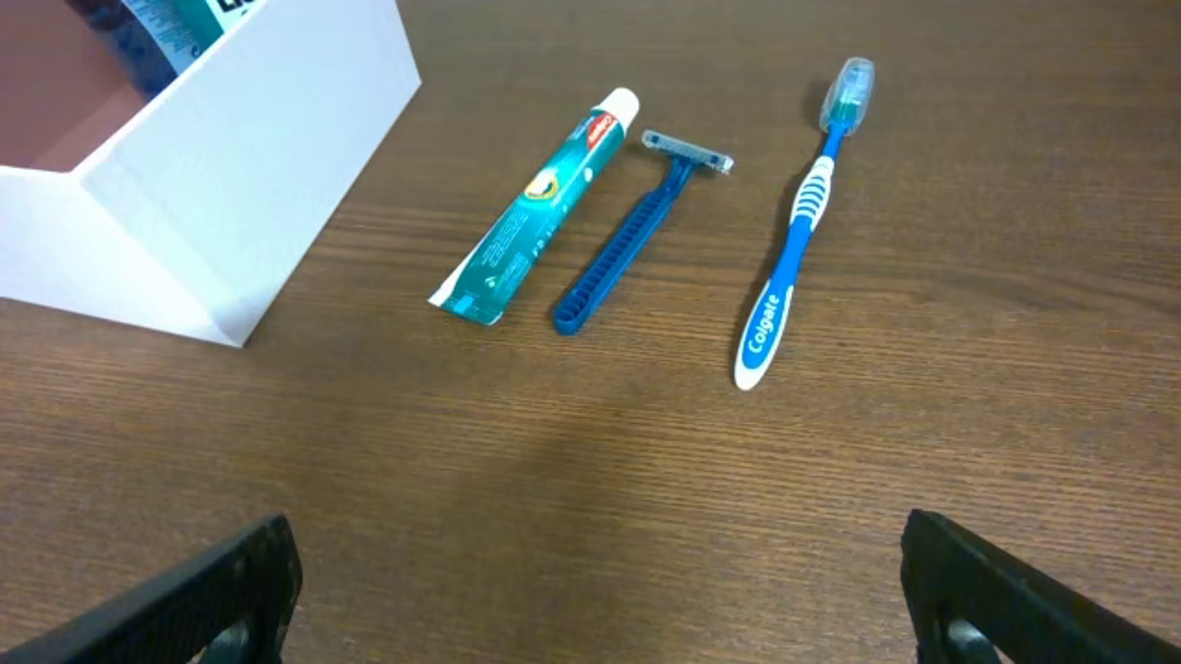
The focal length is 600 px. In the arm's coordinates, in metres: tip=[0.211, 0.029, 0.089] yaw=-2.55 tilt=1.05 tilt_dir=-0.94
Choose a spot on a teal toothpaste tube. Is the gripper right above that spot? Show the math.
Teal toothpaste tube: pixel (477, 292)
Where the gripper would land: (607, 645)
Offset right in the picture ≈ -0.051 m
Offset up in the picture ≈ 0.130 m
Picture right, in the arm's axes = (cos(yaw), sin(yaw)) = (cos(-2.55), sin(-2.55)) = (-0.830, -0.558)
Picture up, in the arm's axes = (-sin(yaw), cos(yaw)) = (0.558, -0.830)
Move = offset right * picture right + offset up * picture up = -0.051 * (-0.830, -0.558) + 0.130 * (0.558, -0.830) = (0.115, -0.079) m
Goal = tip + move = (0.211, 0.029) + (0.115, -0.079) = (0.326, -0.050) m
Length of the move = sqrt(0.115^2 + (-0.079)^2) = 0.140 m
Lined up (within 0.02 m)? 0.140 >= 0.02, so no
